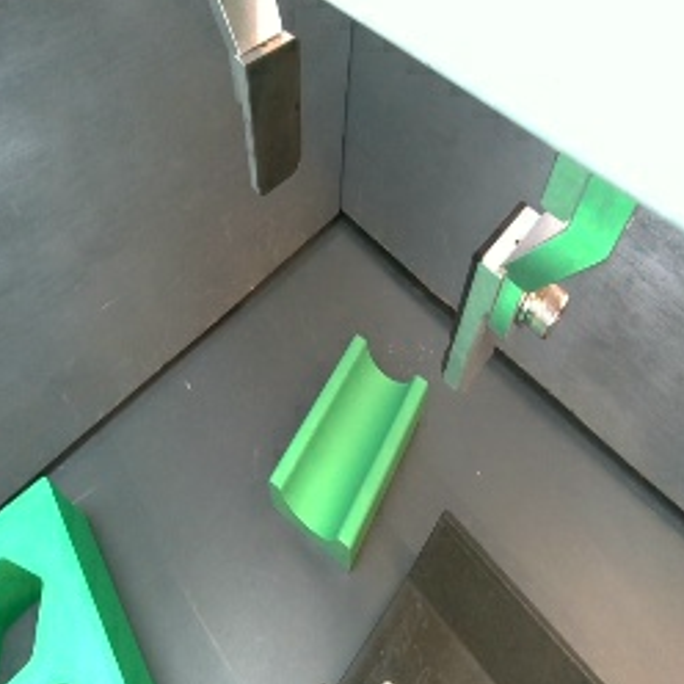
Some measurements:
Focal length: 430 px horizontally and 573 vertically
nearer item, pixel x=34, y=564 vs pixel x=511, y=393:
pixel x=34, y=564
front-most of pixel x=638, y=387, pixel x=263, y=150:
pixel x=263, y=150
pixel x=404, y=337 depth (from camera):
35.3 cm
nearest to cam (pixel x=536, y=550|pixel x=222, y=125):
pixel x=536, y=550
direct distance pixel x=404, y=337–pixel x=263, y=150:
21.5 cm
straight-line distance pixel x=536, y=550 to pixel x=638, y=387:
10.9 cm
